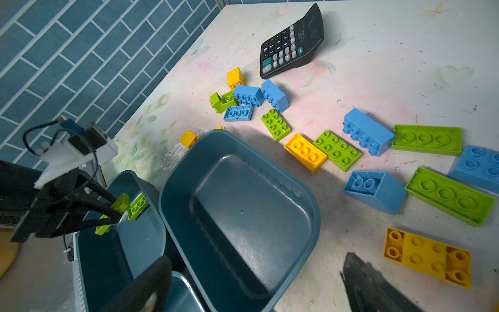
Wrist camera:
<question>Approaching the yellow brick at column 310, row 156 to sweep it apart from the green brick at column 425, row 182: come at it from the right or left, in camera terms?</question>
<answer>Right</answer>
<question>If the light blue lego at column 373, row 187 were shoved to the right across the picture, would it head toward the edge or the middle?</question>
<answer>The edge</answer>
<question>Shove the green brick at column 425, row 182 away from the yellow brick at column 310, row 156: does it go left or right in this picture?</question>
<answer>Right</answer>
<question>To drag the light blue lego at column 373, row 187 toward the centre of the photo, which way should it be pulled, right or left?</question>
<answer>Left</answer>
